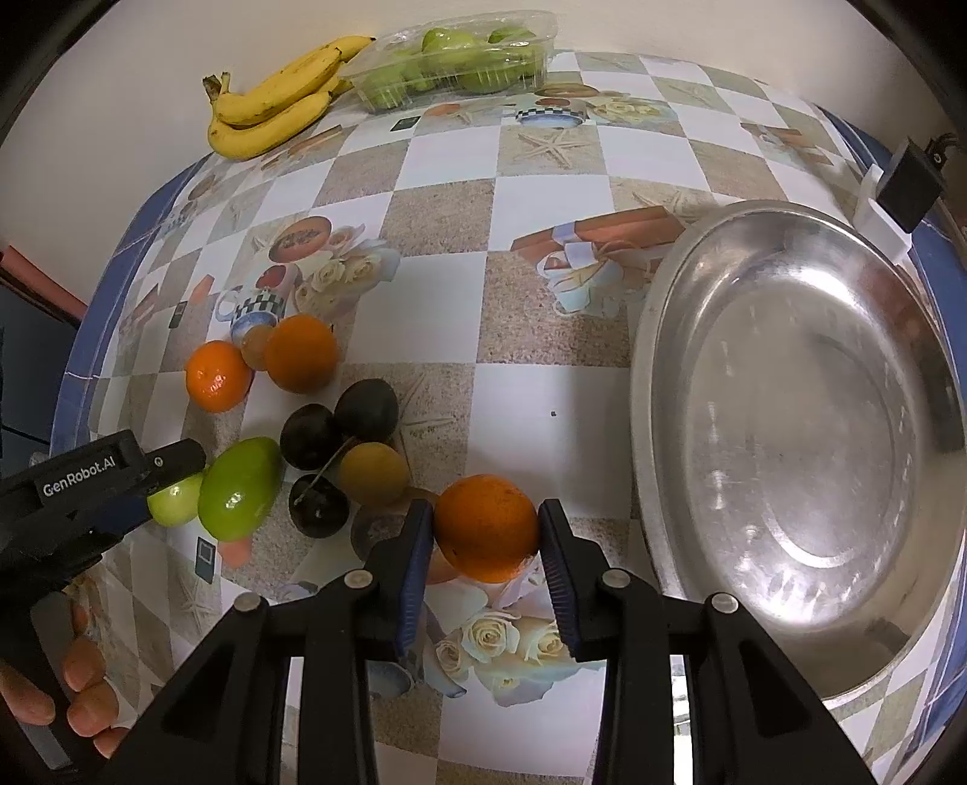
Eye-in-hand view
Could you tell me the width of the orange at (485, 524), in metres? 0.033 m
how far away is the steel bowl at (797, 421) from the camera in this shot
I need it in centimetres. 12.1 cm
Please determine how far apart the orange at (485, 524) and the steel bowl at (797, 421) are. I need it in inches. 5.7 in
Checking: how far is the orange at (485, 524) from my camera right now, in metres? 0.105 m
